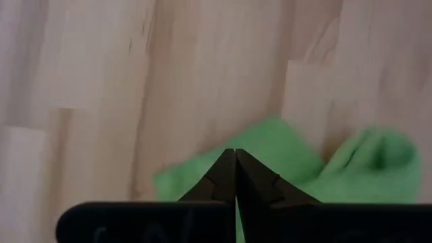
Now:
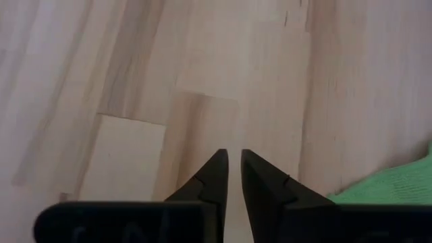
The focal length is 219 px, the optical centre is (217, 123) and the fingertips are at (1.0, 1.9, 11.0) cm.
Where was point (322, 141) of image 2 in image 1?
[151, 140]
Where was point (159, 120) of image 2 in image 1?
[41, 128]
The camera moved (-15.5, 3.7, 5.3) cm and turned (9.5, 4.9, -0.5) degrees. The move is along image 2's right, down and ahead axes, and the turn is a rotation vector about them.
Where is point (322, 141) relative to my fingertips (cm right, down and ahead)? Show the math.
In image 1: (151, 140)
Lens distortion: small
Without the rotation = (151, 140) rotated by (-9.5, -4.9, 0.5) degrees = (127, 178)
Parallax in x = 127 − 322 = -195 px
Pixels from centre = 127 − 217 = -90 px
Depth = (focal length × move right − pixels from centre × move ahead) / parallax = (219 × (-15.5) − (-90) × 5.3) / (-195) = (-3394.5 − (-477)) / (-195) = -2917.5 / (-195) = 15.0 cm
Right of the camera = (x − centre x) × depth / focal length = (322 − 217) × 15.0 / 219 = 7.2 cm
Down from the camera = (y − centre y) × depth / focal length = (141 − 123) × 15.0 / 219 = 1.2 cm
From the fingertips = (right, down, depth) − fingertips = (7.2, 1.2, 15.0) − (1.0, 1.9, 11.0) = (6.2, -0.7, 4.0) cm
Would closing now pinch that exact spot? no
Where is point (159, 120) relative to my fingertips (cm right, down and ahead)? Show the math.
In image 1: (41, 128)
Lens distortion: small
Without the rotation = (41, 128) rotated by (-9.5, -4.9, 0.5) degrees = (4, 165)
Parallax in x = 4 − 159 = -155 px
Pixels from centre = 4 − 217 = -213 px
Depth = (focal length × move right − pixels from centre × move ahead) / parallax = (219 × (-15.5) − (-213) × 5.3) / (-155) = (-3394.5 − (-1128.9)) / (-155) = -2265.6 / (-155) = 14.6 cm
Right of the camera = (x − centre x) × depth / focal length = (159 − 217) × 14.6 / 219 = -3.9 cm
Down from the camera = (y − centre y) × depth / focal length = (120 − 123) × 14.6 / 219 = -0.2 cm
From the fingertips = (right, down, depth) − fingertips = (-3.9, -0.2, 14.6) − (1.0, 1.9, 11.0) = (-4.9, -2.1, 3.6) cm
Would closing now pinch that exact spot? no
